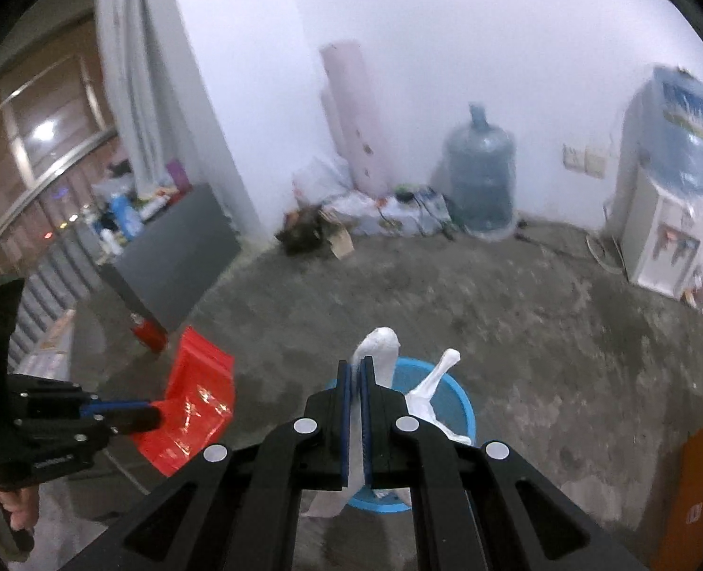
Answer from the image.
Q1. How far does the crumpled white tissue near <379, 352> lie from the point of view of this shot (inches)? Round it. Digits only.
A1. 5

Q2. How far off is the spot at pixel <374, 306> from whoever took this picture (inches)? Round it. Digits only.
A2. 35

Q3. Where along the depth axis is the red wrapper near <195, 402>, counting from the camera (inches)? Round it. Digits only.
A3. 7

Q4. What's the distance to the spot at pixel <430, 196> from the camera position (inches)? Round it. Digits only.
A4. 45

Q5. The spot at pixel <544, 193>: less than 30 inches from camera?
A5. No.

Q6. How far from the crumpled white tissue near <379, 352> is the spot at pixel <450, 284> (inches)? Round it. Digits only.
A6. 32

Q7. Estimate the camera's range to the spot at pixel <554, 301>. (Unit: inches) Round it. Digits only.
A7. 28

